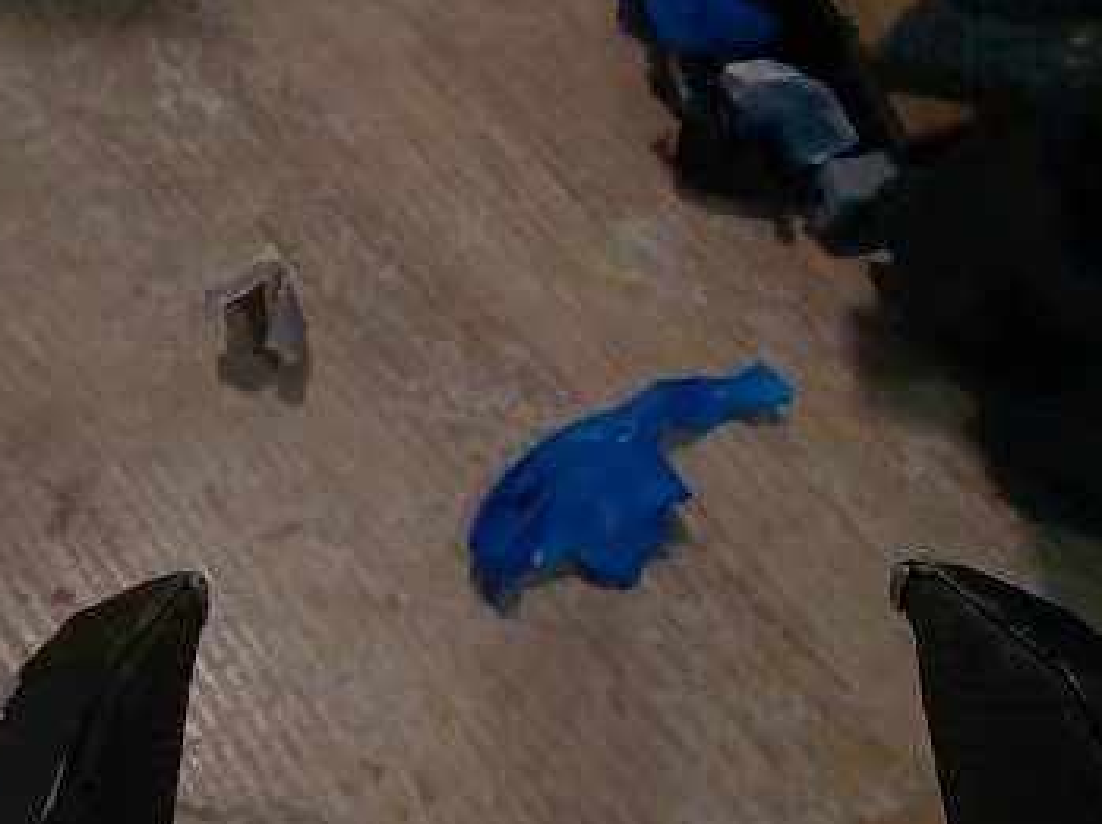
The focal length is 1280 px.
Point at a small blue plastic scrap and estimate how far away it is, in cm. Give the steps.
Location: (592, 497)
Edge pixels: (571, 424), (671, 524)
Size in the image = √((671 - 571)² + (524 - 424)²) = 141 px
Physical size ≈ 2.0 cm
Distance = focal length × physical size / size in the image = 1280 × 2.0 / 141 = 18.2 cm
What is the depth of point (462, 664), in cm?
16.5
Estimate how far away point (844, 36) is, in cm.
21.1
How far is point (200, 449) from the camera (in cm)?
18.0
